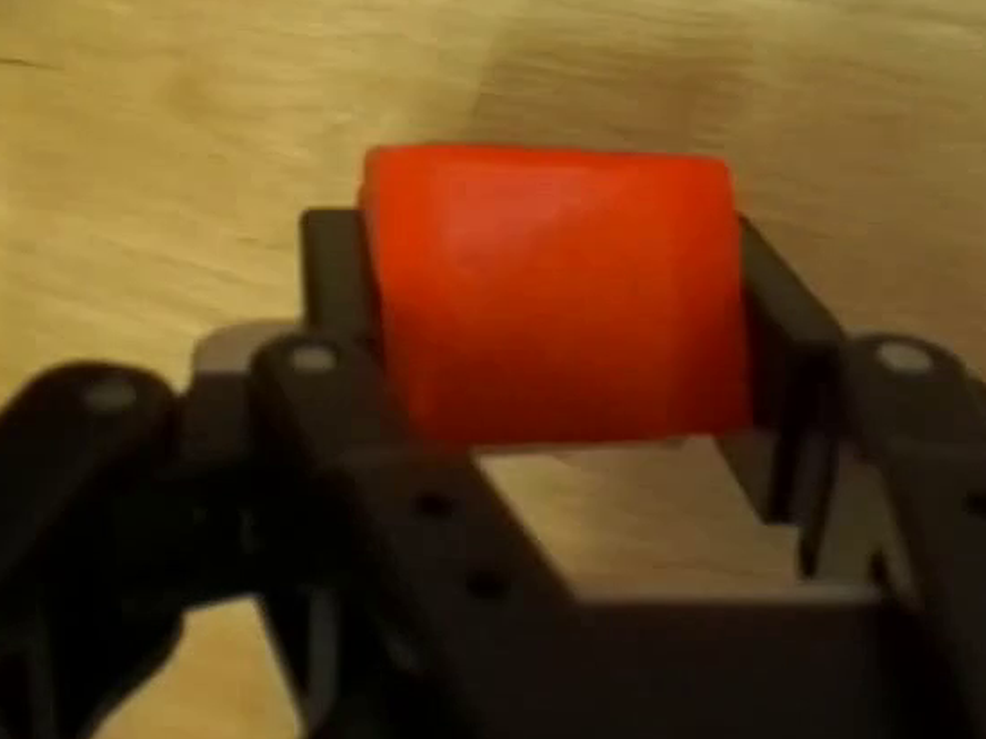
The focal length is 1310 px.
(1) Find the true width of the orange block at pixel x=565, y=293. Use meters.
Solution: 0.041 meters.
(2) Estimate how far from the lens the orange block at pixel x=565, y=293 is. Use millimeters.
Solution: 145 millimeters.
